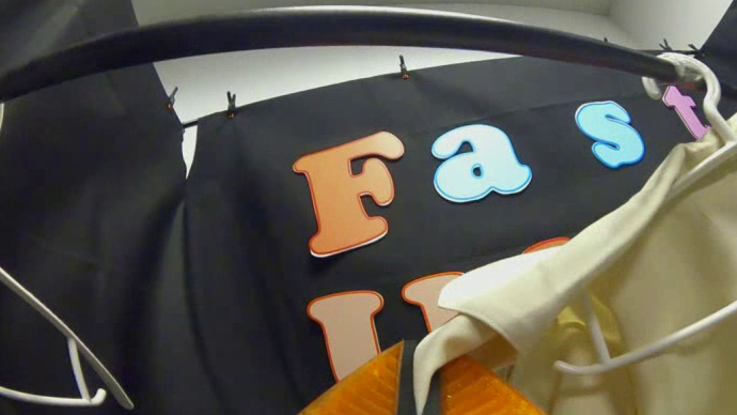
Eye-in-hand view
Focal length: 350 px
The camera's distance to the point at <421, 197> comes out to 722 millimeters.
Seen from the camera, the point at <685, 112> lies at a depth of 517 millimeters.
Of the two, the point at <451, 386> and the point at <504, 8>, the one nearest the camera is the point at <451, 386>.
In camera coordinates, the point at <600, 144> has a depth of 624 millimeters.
